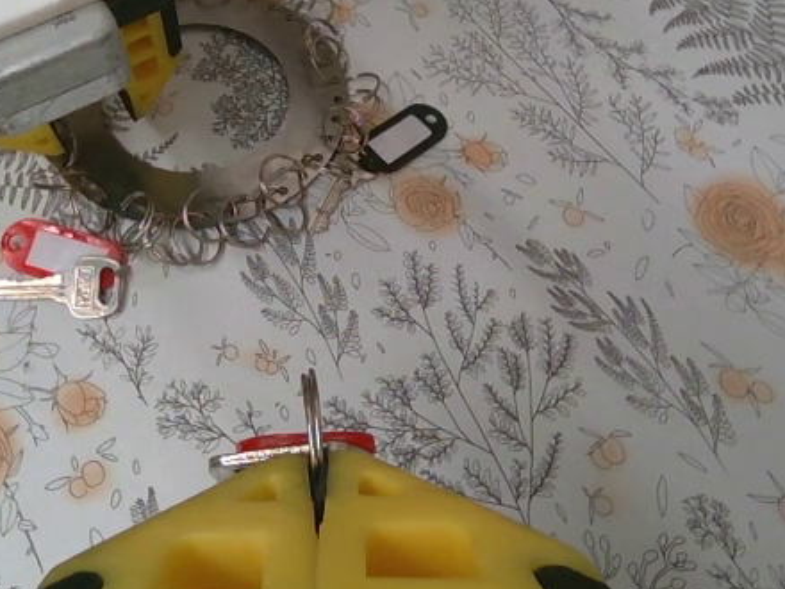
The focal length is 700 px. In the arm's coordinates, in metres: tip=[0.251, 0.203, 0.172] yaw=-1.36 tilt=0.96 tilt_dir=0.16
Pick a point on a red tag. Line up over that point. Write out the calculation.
Red tag: pixel (38, 247)
Spot straight below the gripper: (278, 569)
Error right in the picture ≈ -0.097 m
Error up in the picture ≈ 0.117 m
Picture right, in the arm's axes = (cos(yaw), sin(yaw)) = (cos(-1.36), sin(-1.36)) = (0.209, -0.978)
Picture up, in the arm's axes = (-sin(yaw), cos(yaw)) = (0.978, 0.209)
Move = error right × picture right + error up × picture up = -0.097 × (0.209, -0.978) + 0.117 × (0.978, 0.209) = (0.094, 0.119) m
New position = tip + move = (0.251, 0.203) + (0.094, 0.119) = (0.345, 0.322) m
Distance to move = √(0.094² + 0.119²) = 0.152 m
Lined up before moving (within 0.02 m)? 0.152 ≥ 0.02, so no
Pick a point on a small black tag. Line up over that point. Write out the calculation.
Small black tag: pixel (414, 131)
Spot straight below the gripper: (278, 569)
Error right in the picture ≈ 0.061 m
Error up in the picture ≈ 0.178 m
Picture right, in the arm's axes = (cos(yaw), sin(yaw)) = (cos(-1.36), sin(-1.36)) = (0.209, -0.978)
Picture up, in the arm's axes = (-sin(yaw), cos(yaw)) = (0.978, 0.209)
Move = error right × picture right + error up × picture up = 0.061 × (0.209, -0.978) + 0.178 × (0.978, 0.209) = (0.187, -0.022) m
New position = tip + move = (0.251, 0.203) + (0.187, -0.022) = (0.438, 0.181) m
Distance to move = √(0.187² + (-0.022)²) = 0.188 m
Lined up before moving (within 0.02 m)? 0.188 ≥ 0.02, so no
